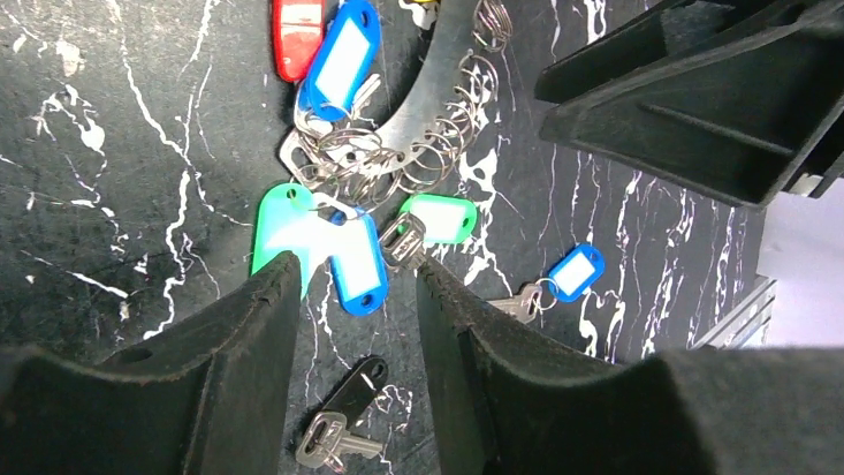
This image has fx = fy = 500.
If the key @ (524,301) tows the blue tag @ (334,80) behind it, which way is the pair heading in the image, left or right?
right
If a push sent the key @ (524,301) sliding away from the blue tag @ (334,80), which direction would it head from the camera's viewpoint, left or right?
right
